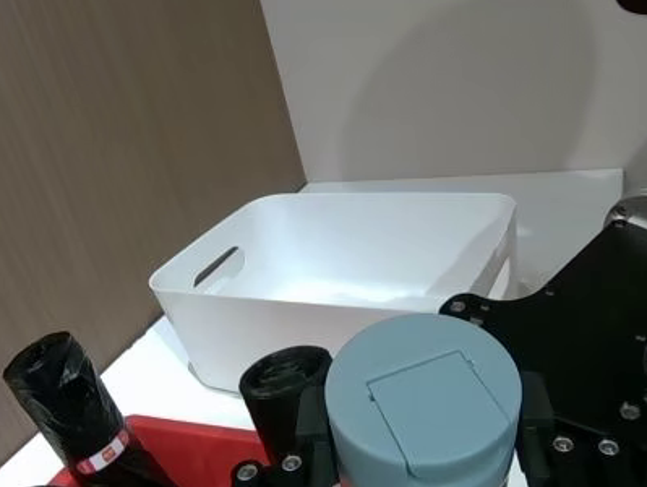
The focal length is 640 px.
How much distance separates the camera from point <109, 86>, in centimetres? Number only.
69.1
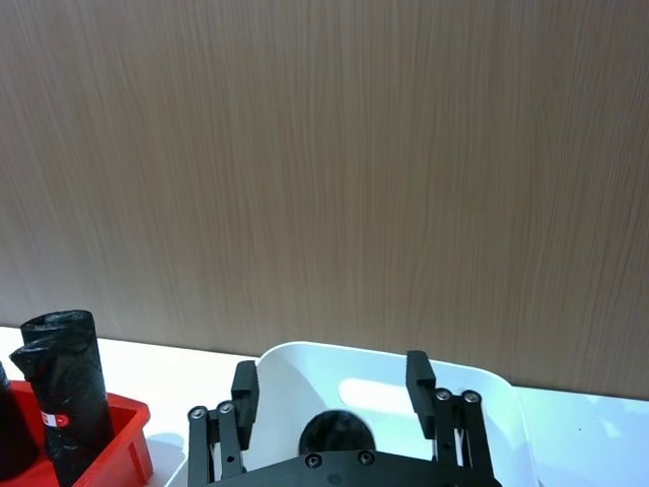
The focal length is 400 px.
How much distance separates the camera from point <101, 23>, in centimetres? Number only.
38.6
